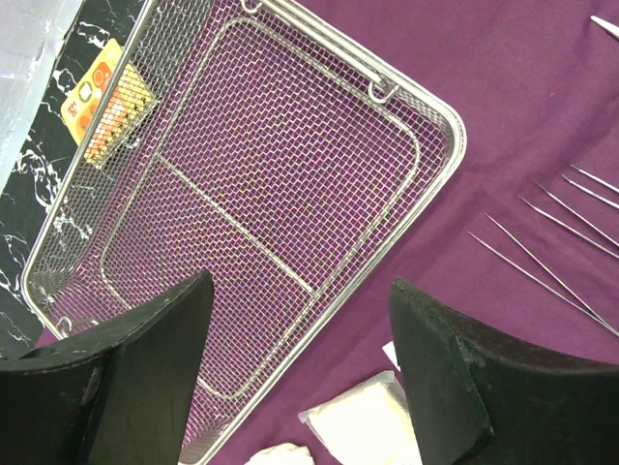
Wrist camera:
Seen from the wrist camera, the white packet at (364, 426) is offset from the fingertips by 0.052 m to the right.
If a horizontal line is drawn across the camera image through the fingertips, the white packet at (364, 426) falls below it.
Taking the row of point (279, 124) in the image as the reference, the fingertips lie below it.
